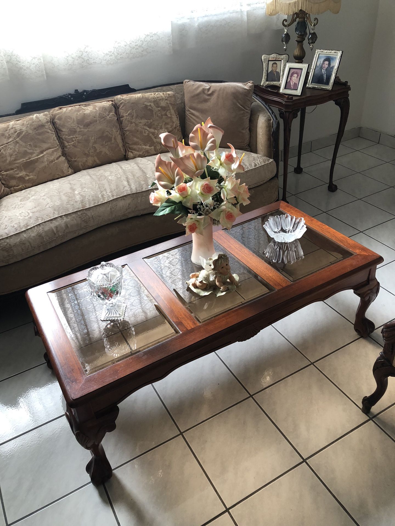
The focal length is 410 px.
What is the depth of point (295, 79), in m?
2.561
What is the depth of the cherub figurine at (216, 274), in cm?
145.2
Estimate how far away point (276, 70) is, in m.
2.697
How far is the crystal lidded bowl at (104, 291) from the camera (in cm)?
143.5
